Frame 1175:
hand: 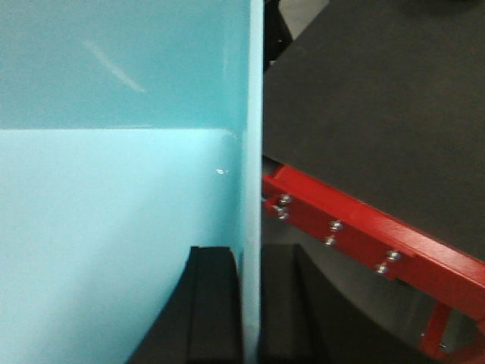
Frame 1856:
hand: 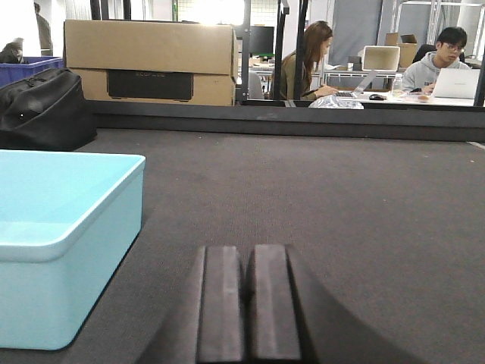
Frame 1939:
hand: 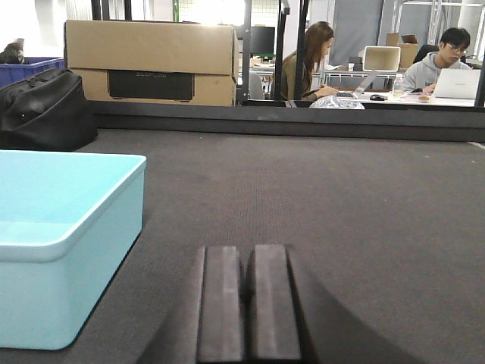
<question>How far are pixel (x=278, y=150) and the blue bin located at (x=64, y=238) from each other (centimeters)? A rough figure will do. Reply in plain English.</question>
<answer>Looks like 69 centimetres.</answer>
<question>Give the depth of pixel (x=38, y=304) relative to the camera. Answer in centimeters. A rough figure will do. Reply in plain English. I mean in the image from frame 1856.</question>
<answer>Its depth is about 28 centimetres.</answer>
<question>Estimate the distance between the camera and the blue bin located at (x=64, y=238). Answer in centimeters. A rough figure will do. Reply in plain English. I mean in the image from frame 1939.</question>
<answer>I'd estimate 27 centimetres.</answer>
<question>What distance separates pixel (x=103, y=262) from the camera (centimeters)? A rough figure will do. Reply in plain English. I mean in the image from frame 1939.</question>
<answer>Roughly 37 centimetres from the viewpoint.</answer>
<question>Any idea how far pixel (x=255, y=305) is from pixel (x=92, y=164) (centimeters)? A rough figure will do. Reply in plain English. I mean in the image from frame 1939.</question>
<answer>roughly 46 centimetres</answer>
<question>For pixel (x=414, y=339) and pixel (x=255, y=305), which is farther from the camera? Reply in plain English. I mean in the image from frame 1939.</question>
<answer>Pixel (x=414, y=339) is farther.</answer>
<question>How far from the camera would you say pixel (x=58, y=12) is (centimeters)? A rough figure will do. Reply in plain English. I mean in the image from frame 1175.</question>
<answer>19 centimetres.</answer>
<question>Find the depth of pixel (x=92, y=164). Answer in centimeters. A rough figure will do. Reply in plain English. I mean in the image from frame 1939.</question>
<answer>Estimated at 50 centimetres.</answer>
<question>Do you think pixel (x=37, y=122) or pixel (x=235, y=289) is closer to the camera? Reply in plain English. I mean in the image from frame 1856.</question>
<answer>Pixel (x=235, y=289) is closest.</answer>
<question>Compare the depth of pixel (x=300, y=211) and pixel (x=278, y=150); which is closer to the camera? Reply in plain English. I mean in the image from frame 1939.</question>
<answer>Pretty sure it's pixel (x=300, y=211).</answer>
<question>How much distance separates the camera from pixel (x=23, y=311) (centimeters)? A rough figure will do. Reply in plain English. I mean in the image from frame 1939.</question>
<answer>Around 29 centimetres.</answer>
